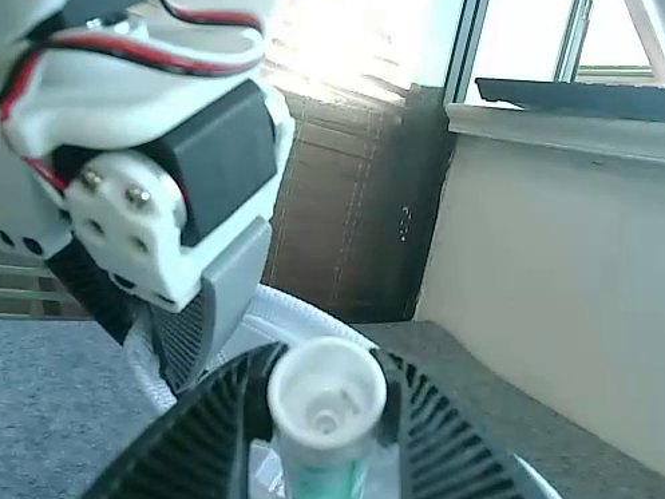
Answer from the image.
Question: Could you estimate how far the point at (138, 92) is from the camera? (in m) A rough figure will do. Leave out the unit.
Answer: 0.11

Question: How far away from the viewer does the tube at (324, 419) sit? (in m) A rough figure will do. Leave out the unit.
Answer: 0.11

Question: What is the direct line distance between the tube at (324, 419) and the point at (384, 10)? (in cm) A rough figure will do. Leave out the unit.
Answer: 65

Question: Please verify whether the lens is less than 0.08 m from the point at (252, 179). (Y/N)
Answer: N

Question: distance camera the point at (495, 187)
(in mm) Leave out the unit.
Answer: 655

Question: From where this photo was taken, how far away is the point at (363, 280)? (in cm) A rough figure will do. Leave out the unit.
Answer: 75

